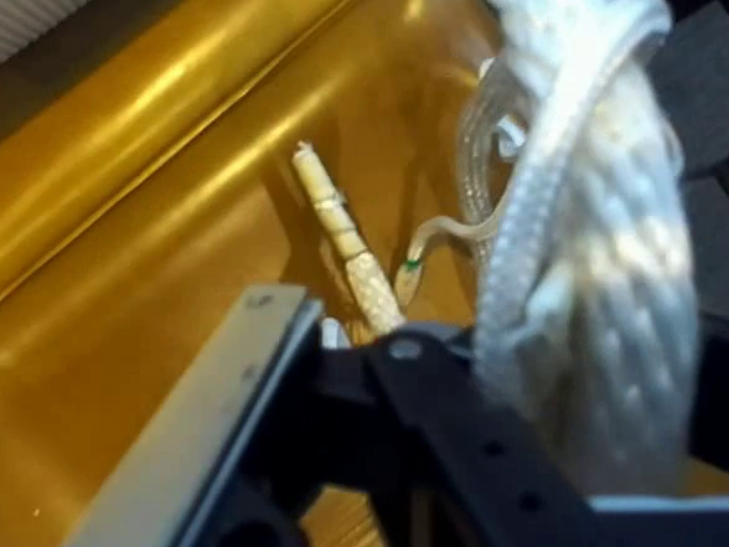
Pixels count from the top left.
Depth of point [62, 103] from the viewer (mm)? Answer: approx. 473 mm
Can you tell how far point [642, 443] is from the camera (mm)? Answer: approx. 135 mm
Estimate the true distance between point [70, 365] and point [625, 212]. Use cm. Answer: approx. 40.3 cm
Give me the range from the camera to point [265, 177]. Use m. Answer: approx. 0.486 m
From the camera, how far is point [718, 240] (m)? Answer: approx. 1.350 m
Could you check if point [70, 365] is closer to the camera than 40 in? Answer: yes
